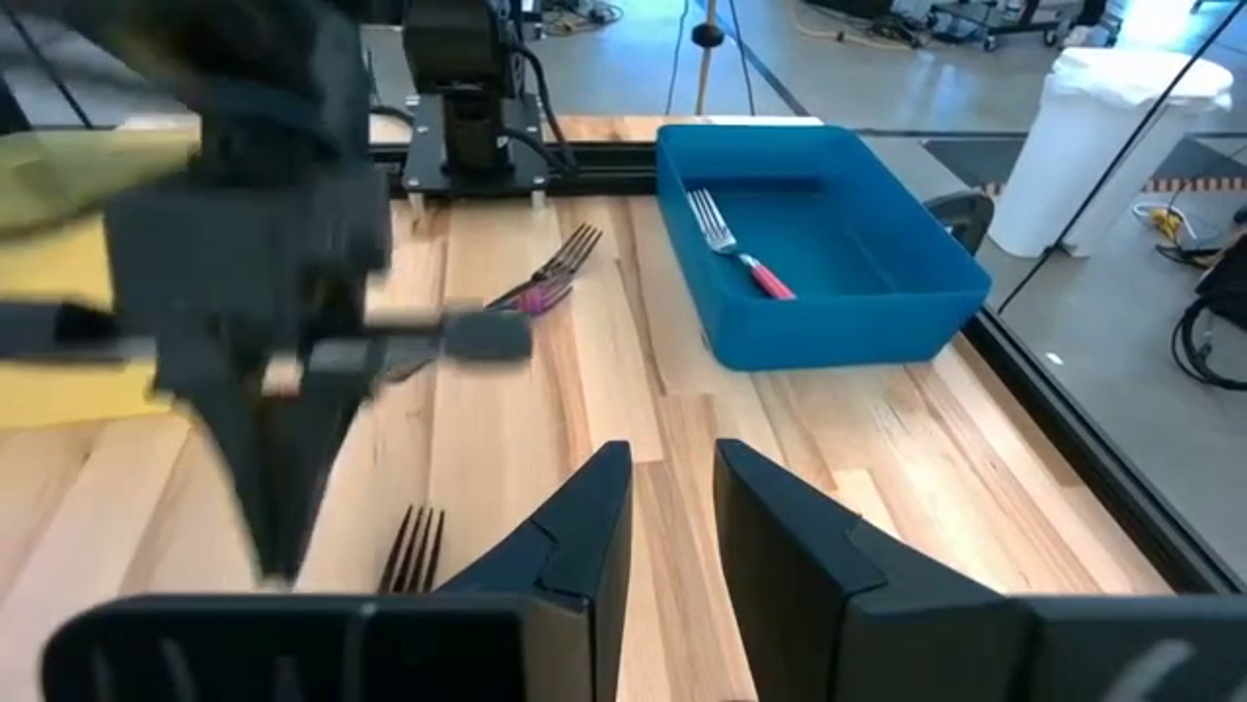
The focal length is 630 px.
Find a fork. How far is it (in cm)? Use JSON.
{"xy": [410, 576], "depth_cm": 30.5}
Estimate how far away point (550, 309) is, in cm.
46.5
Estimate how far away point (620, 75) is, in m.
3.111
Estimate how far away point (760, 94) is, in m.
3.095
